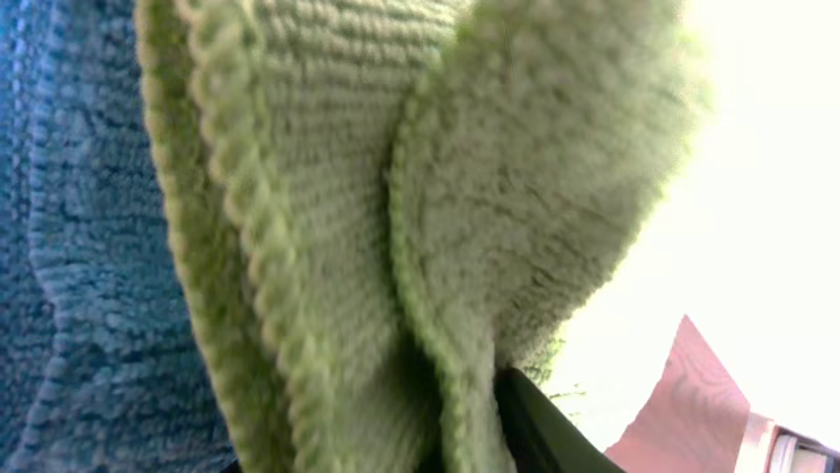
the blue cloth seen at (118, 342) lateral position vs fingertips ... 4.0 centimeters to the left
